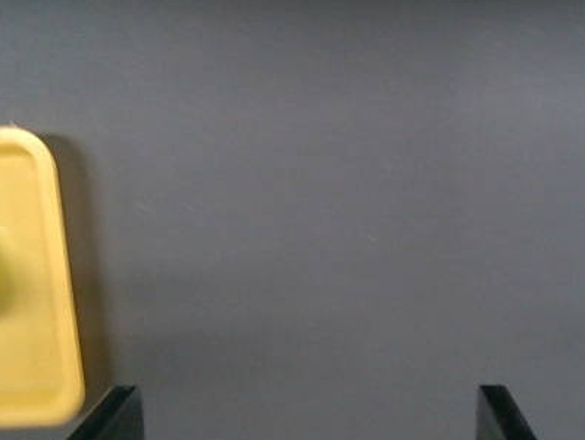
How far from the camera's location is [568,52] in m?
0.46

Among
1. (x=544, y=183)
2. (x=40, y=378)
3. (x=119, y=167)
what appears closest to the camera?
(x=544, y=183)

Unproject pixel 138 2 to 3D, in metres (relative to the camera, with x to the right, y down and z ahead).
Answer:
(-0.132, -0.188, 0.496)

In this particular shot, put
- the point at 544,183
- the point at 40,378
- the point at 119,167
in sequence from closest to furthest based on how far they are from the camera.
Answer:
the point at 544,183 < the point at 119,167 < the point at 40,378

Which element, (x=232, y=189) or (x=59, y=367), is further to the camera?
(x=59, y=367)

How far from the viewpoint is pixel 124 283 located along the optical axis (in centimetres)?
53.9

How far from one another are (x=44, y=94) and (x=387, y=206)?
320mm

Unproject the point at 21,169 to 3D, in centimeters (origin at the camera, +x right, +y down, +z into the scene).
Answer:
(-24.4, -4.6, 53.0)

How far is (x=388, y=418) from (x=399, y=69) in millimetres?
320

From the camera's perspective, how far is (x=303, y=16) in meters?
0.48

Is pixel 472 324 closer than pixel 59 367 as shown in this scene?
Yes

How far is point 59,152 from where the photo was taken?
0.53 metres

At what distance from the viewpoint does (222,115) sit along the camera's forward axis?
0.50 metres

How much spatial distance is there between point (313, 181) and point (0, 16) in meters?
0.31

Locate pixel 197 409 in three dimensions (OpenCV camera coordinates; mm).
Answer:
(-89, 180, 552)

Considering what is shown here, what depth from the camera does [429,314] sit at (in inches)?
20.18

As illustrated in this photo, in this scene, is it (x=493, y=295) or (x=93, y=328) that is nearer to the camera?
(x=493, y=295)

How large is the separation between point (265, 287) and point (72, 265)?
7.08 inches

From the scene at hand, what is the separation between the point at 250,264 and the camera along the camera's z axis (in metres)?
0.52

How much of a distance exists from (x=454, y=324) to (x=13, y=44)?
1.528ft

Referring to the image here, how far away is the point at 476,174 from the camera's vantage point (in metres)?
0.49

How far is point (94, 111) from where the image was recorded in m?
0.52

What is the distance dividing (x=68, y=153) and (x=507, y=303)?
1.374 feet
